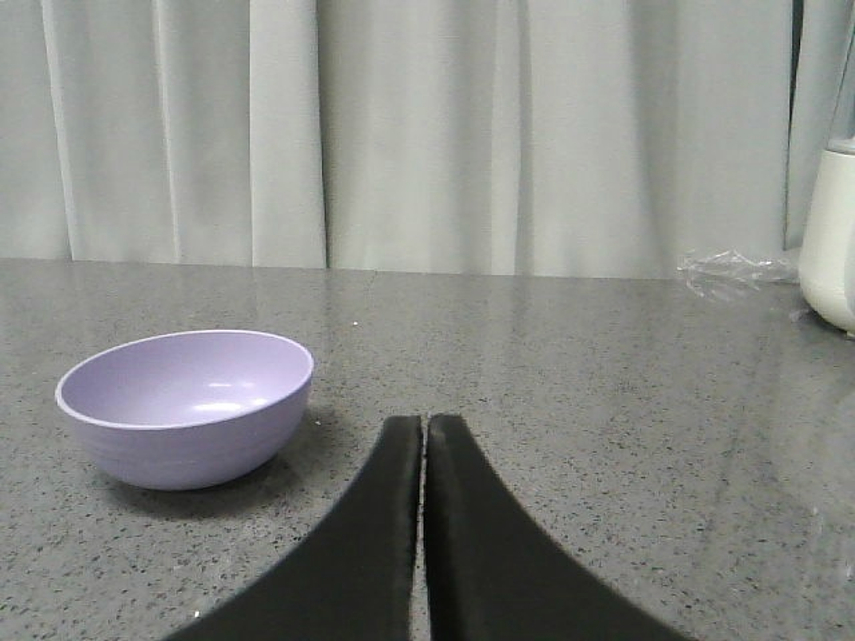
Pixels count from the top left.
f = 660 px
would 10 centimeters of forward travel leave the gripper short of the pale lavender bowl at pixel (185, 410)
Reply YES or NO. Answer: YES
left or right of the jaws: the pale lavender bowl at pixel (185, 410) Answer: From what I can see, left.
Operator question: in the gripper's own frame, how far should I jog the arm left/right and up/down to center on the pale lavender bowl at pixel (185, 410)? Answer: Move 14.7 centimeters left and 14.1 centimeters down.
